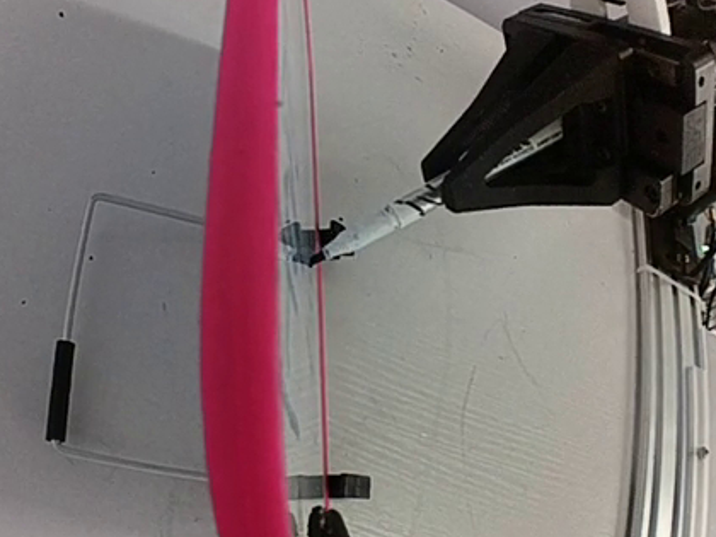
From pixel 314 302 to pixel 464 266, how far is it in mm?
130

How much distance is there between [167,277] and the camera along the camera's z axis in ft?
1.10

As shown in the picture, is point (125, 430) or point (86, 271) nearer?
point (125, 430)

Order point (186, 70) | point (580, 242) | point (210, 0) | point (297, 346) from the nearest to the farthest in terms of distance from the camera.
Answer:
point (297, 346), point (186, 70), point (210, 0), point (580, 242)

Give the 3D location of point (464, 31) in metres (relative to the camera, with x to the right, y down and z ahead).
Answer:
(0.122, -0.259, 0.598)

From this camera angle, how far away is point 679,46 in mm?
182

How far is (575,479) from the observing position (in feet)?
1.28

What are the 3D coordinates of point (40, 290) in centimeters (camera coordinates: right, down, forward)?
(-18.0, 1.4, 29.6)

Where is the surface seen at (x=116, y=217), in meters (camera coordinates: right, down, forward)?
(-0.150, -0.031, 0.338)

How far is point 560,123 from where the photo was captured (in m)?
0.22

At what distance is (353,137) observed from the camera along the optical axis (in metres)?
0.45

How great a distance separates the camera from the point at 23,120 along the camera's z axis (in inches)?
13.25

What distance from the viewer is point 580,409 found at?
0.42m

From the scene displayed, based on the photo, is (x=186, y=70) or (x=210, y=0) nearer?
(x=186, y=70)

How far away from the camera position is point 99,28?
0.40 meters

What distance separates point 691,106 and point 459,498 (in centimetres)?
26.7

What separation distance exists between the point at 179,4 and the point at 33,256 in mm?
265

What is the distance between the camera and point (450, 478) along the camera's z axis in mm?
352

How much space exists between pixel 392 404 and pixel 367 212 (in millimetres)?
142

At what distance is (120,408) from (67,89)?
0.23 metres

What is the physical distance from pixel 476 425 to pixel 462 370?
39 mm

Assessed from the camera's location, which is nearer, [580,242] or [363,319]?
[363,319]

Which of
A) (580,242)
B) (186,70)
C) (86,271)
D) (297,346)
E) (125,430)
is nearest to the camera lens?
(125,430)
